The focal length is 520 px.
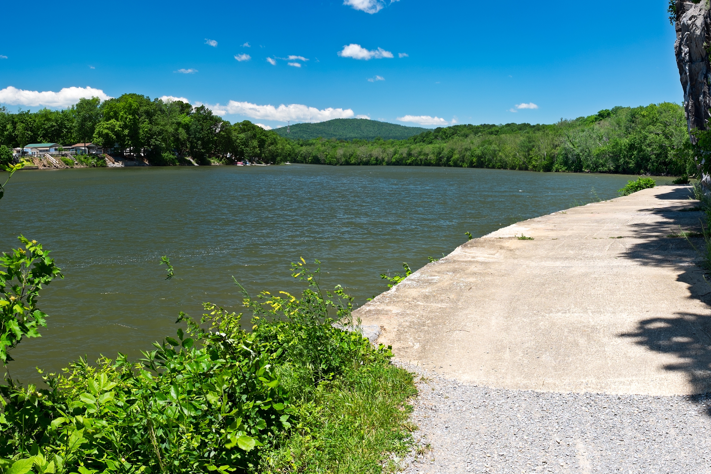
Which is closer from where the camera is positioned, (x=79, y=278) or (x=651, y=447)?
(x=651, y=447)

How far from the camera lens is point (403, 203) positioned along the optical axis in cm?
3334

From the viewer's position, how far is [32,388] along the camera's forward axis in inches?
129

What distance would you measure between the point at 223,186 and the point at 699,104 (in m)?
42.2

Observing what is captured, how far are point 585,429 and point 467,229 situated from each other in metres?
17.4

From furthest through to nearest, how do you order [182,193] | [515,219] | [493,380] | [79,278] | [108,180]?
[108,180], [182,193], [515,219], [79,278], [493,380]

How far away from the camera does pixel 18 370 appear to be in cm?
814

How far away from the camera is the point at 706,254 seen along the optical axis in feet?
30.0

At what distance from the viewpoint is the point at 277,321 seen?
5.97 metres

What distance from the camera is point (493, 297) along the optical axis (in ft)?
26.6

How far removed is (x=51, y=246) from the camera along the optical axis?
18.4 meters

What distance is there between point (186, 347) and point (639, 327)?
5.46 metres

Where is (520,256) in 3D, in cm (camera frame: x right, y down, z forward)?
(356, 42, 1105)

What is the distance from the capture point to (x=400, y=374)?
5.28m

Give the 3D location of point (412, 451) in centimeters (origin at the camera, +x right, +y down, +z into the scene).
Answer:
(45, 168, 411)

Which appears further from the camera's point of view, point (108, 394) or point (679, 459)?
point (679, 459)

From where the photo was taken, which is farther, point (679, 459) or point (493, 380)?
point (493, 380)

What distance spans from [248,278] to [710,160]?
1032cm

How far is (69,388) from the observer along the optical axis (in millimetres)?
5653

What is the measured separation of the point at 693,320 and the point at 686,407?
2.37 metres

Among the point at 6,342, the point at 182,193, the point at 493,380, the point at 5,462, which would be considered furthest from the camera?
the point at 182,193

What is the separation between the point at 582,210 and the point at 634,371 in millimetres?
15602

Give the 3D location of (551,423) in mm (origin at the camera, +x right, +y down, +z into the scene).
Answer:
(1662, 1579, 4387)
